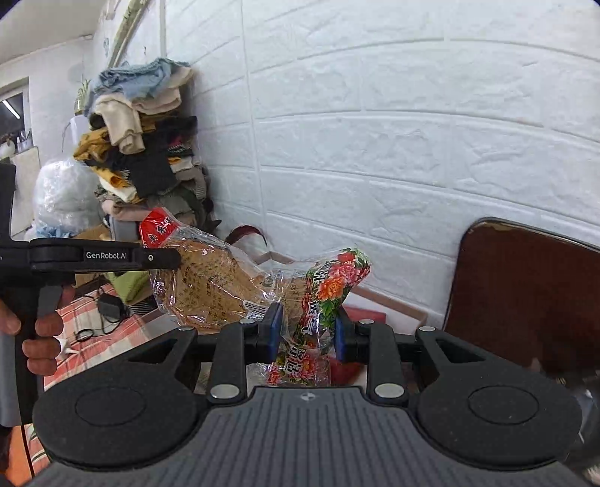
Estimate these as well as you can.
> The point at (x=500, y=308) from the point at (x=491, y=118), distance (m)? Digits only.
0.192
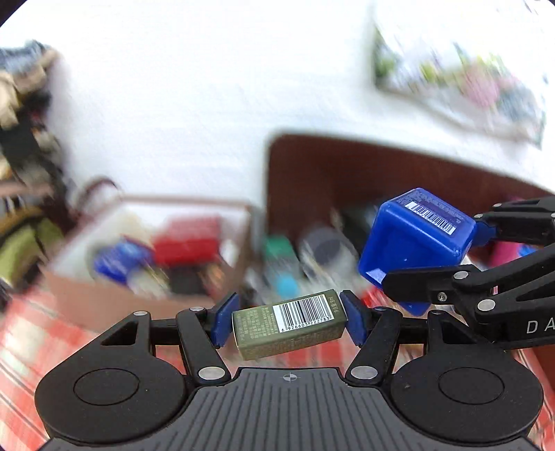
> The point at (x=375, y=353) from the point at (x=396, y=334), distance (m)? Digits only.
0.017
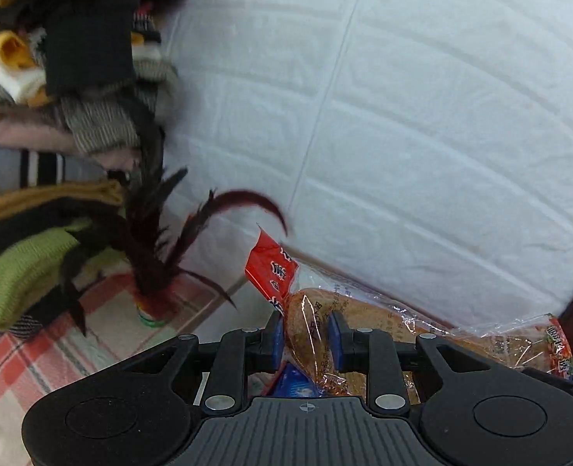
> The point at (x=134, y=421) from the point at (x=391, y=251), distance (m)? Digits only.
0.254
